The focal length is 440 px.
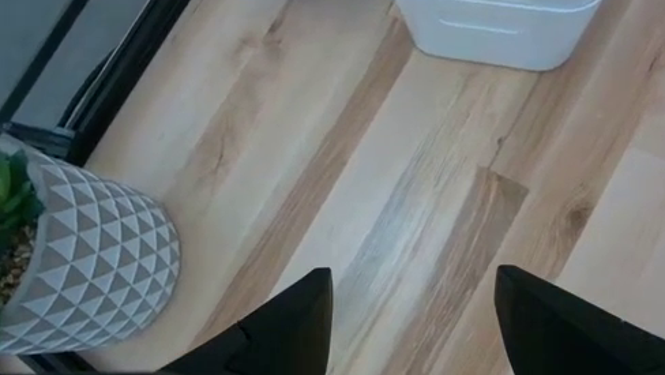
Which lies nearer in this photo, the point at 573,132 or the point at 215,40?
the point at 573,132

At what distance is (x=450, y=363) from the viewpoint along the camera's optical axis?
0.946 feet

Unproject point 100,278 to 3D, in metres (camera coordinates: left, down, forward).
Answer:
(0.146, 0.058, 0.290)

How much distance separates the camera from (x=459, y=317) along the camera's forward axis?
0.294 meters

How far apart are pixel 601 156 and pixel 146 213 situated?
33.5 cm

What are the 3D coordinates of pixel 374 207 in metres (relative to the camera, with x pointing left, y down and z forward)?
(-0.032, 0.016, 0.334)

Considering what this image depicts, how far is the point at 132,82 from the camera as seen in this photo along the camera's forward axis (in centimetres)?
43.3

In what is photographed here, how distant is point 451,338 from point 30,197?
0.271m

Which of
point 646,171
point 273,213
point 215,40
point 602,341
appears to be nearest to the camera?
point 602,341

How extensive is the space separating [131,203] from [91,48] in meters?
0.204

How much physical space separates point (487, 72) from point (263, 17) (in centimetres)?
20.6

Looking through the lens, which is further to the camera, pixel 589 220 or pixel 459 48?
pixel 459 48

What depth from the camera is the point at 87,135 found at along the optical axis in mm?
422

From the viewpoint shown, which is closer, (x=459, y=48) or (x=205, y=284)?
(x=459, y=48)

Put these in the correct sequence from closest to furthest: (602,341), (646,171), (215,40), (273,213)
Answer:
(602,341) < (646,171) < (273,213) < (215,40)

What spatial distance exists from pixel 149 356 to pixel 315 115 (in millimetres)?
235

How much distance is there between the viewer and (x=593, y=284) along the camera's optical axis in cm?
27.4

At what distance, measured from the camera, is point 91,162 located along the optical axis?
426 millimetres

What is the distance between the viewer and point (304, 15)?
399 mm

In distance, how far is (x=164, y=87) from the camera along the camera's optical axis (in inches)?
16.70

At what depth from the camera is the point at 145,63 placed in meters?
0.434

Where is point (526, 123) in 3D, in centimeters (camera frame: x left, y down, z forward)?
(-14.3, -4.7, 31.6)

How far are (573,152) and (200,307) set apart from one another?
30.5 cm
